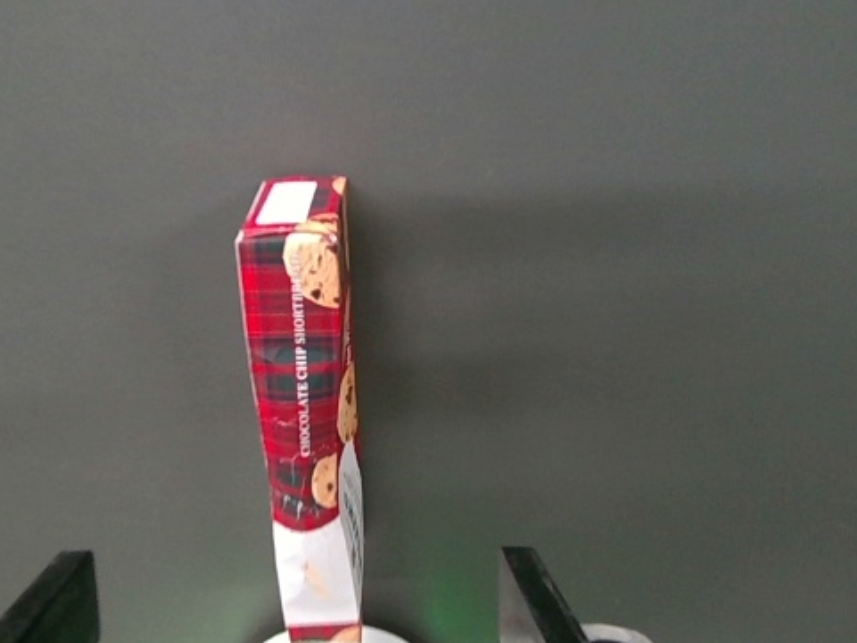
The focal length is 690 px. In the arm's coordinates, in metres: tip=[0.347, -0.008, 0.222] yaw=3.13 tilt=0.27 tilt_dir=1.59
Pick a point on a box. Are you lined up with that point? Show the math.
Box: pixel (305, 410)
Going straight down, the gripper lands at: (314, 244)
Offset right in the image ≈ -0.003 m
Offset up in the image ≈ -0.041 m
Image right, in the arm's axes = (cos(yaw), sin(yaw)) = (cos(3.13), sin(3.13)) = (-1.000, 0.012)
Image up, in the arm's axes = (-sin(yaw), cos(yaw)) = (-0.012, -1.000)
Move = offset right × image right + offset up × image up = -0.003 × (-1.000, 0.012) + (-0.041) × (-0.012, -1.000) = (0.003, 0.041) m
Goal = tip + move = (0.347, -0.008) + (0.003, 0.041) = (0.350, 0.033) m
Distance to move = √(0.003² + 0.041²) = 0.041 m
Lined up (within 0.02 m)? 0.041 ≥ 0.02, so no
